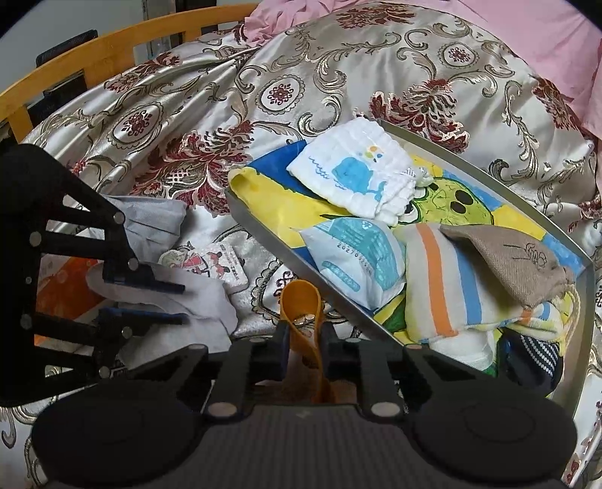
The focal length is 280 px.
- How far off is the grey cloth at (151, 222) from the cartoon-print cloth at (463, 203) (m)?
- The distance is about 0.329 meters.
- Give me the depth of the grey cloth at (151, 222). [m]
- 0.219 meters.
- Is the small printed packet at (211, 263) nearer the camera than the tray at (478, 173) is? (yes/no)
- yes
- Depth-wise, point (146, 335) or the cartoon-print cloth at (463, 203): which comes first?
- That's point (146, 335).
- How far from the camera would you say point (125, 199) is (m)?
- Roughly 0.203 meters.
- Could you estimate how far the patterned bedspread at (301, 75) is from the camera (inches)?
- Around 14.1 inches.
